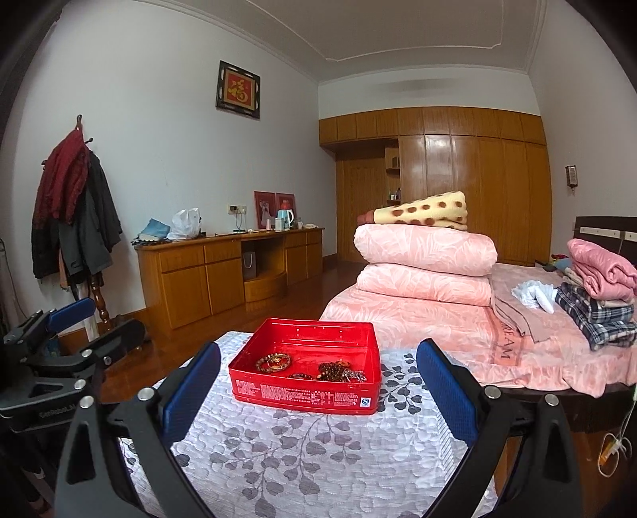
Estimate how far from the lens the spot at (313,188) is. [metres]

About 3.74 m.

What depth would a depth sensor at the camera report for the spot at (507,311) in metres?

About 0.73 m.

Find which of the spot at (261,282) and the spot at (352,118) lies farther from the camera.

The spot at (352,118).

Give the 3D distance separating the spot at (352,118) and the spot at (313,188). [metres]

About 1.37 m.

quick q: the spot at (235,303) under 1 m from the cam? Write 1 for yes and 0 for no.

0

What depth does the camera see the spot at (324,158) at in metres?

About 3.94 m.

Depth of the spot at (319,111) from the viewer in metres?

About 3.65 m.

